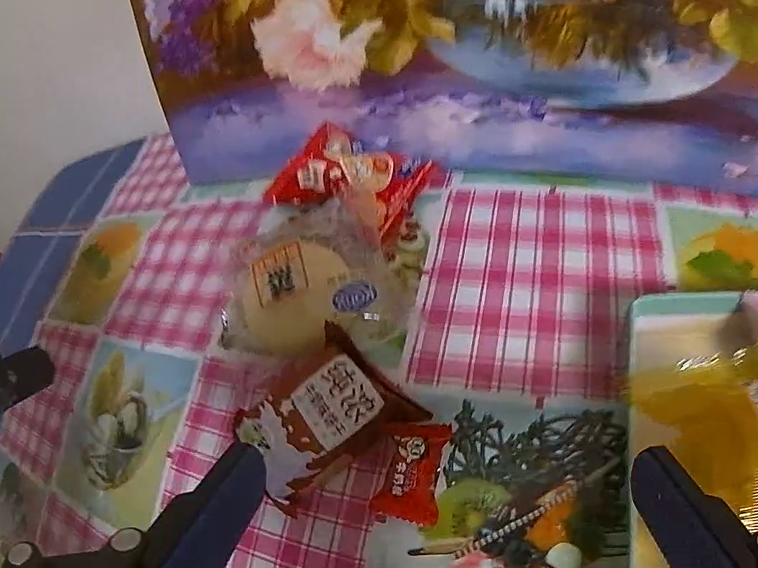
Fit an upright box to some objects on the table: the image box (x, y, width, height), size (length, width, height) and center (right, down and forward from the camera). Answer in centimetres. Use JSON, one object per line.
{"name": "red snack package", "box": [370, 424, 83, 102], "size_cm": [4.0, 2.6, 1.7], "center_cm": [1.1, 7.6, 16.5]}

